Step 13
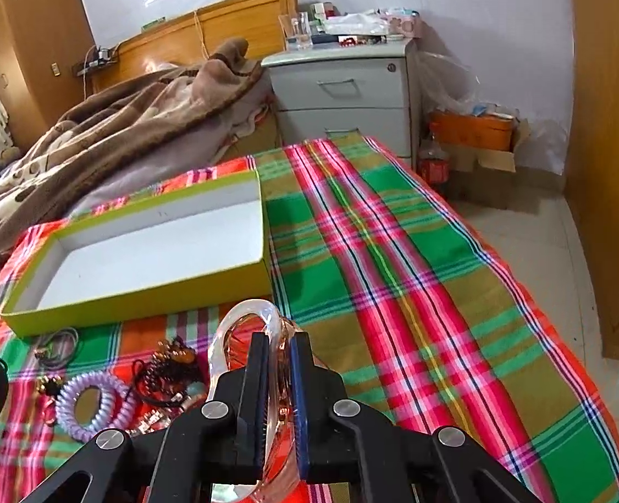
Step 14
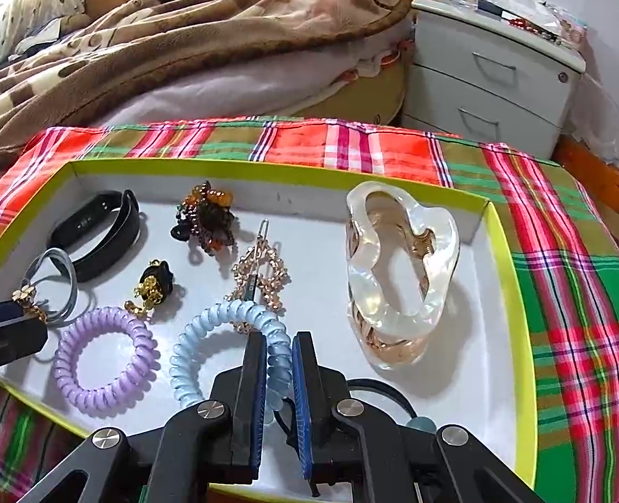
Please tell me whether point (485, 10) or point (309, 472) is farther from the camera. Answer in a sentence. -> That would be point (485, 10).
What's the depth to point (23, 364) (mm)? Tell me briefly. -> Approximately 122 mm.
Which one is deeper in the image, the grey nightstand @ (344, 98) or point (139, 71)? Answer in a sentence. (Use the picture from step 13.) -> That would be point (139, 71).
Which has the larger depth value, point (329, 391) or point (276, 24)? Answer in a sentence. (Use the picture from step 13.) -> Point (276, 24) is deeper.
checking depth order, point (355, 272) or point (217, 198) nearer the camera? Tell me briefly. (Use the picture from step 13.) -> Going with point (355, 272).
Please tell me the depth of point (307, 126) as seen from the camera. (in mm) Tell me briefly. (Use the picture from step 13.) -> Around 935 mm.
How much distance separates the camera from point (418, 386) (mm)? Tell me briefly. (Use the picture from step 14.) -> Somewhere near 132 mm.
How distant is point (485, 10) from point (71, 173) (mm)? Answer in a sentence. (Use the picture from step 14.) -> It's about 892 mm.
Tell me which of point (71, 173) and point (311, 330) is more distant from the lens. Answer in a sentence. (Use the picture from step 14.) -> Point (71, 173) is the more distant one.
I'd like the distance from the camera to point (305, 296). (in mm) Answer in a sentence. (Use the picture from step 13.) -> The depth is 240 mm.
